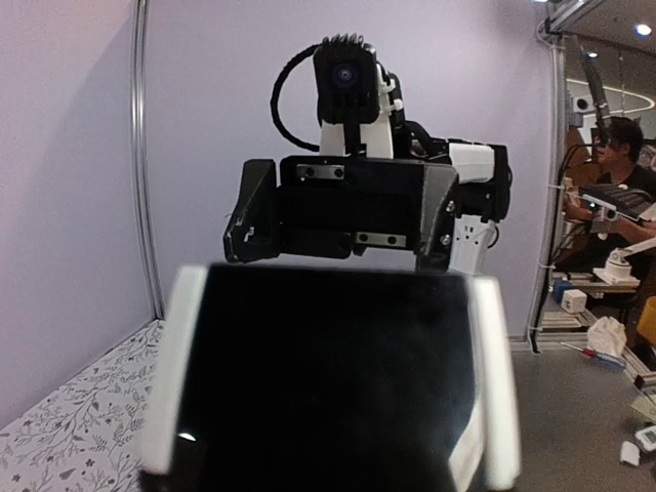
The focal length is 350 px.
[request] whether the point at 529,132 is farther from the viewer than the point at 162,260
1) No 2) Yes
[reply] 1)
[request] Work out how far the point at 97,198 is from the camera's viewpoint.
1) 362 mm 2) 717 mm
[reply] 2)
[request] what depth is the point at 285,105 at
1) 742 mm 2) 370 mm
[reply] 1)
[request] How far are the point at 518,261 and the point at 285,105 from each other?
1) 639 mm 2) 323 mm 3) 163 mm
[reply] 1)
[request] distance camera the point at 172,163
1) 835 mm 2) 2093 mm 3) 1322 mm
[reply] 1)
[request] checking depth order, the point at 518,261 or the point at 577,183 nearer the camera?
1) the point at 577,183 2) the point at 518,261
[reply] 1)
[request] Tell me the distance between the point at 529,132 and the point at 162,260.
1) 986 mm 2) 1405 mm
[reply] 1)
